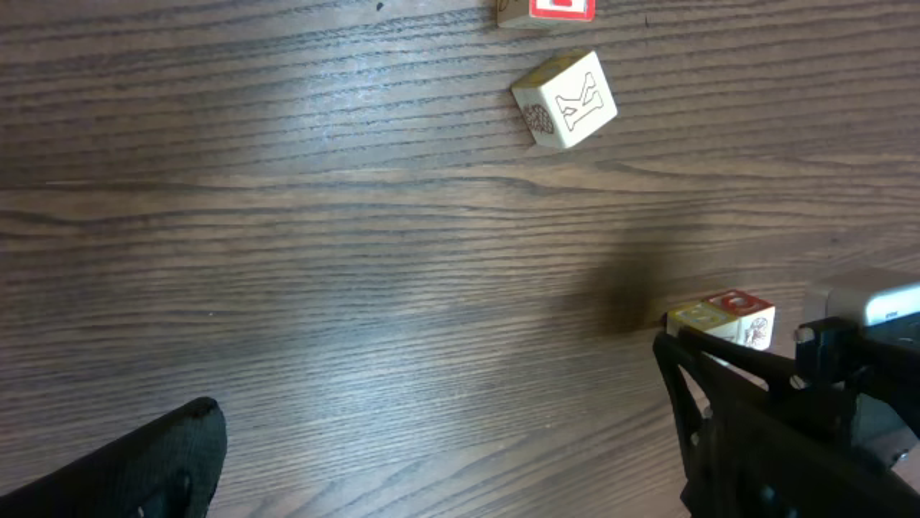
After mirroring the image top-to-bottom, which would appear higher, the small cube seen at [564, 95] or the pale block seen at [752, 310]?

the pale block

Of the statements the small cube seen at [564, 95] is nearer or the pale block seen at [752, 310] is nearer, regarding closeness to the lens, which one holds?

the small cube is nearer

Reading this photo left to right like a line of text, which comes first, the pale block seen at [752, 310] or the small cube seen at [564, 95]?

the small cube

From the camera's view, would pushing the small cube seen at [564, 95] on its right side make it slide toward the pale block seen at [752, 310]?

no

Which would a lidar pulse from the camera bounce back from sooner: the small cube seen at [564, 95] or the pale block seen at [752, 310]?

the small cube

